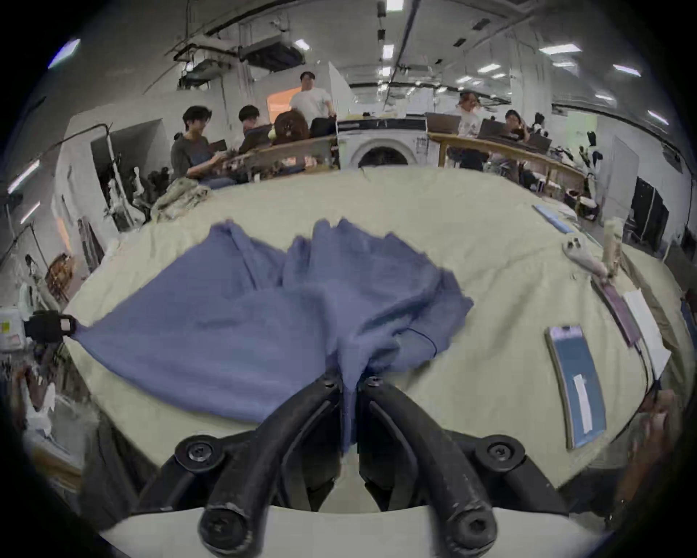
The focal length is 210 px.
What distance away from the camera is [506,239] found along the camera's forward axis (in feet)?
1.039

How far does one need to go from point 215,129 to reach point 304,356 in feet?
20.485

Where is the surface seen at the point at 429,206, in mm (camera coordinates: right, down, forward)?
(193, -171, 447)

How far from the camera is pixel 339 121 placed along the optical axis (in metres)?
1.082

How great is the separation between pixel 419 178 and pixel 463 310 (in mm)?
645

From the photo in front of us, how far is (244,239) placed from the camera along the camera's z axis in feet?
1.134

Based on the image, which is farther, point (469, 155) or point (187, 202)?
point (469, 155)

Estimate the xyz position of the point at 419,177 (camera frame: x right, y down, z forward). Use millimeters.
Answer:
(267, -383, 689)

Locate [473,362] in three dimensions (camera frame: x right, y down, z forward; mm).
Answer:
(118, 78, 161)

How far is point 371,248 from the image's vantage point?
0.263 m

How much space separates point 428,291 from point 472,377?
9.3cm

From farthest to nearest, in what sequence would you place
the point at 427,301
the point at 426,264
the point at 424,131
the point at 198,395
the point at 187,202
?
the point at 424,131, the point at 187,202, the point at 426,264, the point at 427,301, the point at 198,395

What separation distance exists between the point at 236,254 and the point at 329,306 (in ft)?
0.781

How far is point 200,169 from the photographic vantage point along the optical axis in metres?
1.224

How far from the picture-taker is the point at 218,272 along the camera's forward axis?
27.2 centimetres

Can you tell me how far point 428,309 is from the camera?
0.186 metres

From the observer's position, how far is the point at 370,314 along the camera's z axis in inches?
6.49

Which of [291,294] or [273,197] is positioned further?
[273,197]

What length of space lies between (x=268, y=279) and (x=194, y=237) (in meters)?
0.411

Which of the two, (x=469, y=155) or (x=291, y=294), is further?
(x=469, y=155)

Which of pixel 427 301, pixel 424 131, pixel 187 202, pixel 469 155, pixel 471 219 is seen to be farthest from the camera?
pixel 469 155

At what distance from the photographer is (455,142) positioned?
1.039 metres

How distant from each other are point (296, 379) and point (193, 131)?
2036 mm
